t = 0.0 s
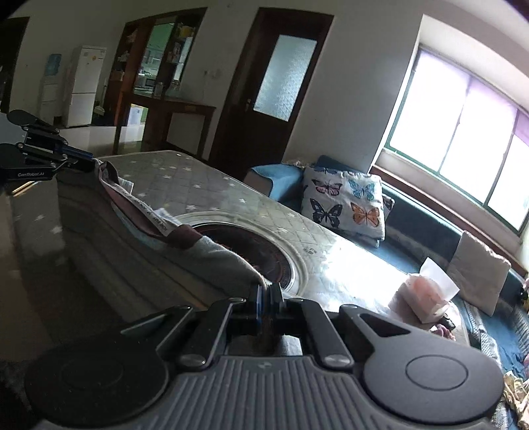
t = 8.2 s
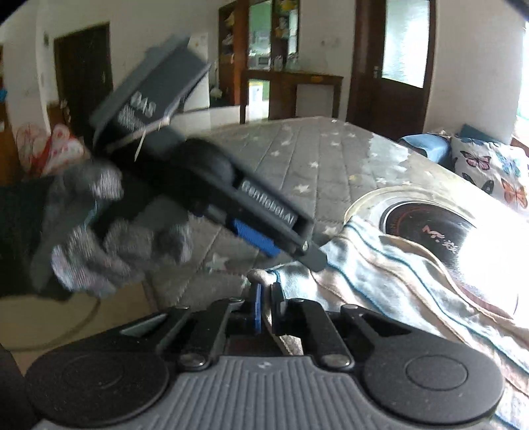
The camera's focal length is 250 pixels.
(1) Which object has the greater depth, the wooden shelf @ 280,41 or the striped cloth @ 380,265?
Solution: The wooden shelf
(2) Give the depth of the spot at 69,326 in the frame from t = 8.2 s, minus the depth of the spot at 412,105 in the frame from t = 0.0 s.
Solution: -1.94 m
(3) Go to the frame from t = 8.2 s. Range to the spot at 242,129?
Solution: ~0.62 m
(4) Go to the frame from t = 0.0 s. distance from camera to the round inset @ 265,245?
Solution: ~0.55 m
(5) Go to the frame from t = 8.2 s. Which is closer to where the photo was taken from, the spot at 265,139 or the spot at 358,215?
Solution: The spot at 358,215
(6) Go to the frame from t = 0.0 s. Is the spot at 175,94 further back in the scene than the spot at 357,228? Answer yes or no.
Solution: Yes
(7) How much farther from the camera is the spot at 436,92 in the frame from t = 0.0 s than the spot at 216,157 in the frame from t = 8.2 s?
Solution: 1.78 m
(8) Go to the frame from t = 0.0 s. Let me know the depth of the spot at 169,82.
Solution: ~2.58 m
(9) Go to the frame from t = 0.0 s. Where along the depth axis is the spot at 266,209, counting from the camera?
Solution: ~0.72 m
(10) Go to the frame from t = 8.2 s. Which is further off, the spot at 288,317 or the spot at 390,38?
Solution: The spot at 390,38
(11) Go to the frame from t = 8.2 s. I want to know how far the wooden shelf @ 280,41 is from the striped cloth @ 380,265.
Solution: ~3.68 m
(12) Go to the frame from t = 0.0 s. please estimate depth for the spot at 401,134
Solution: ~2.28 m
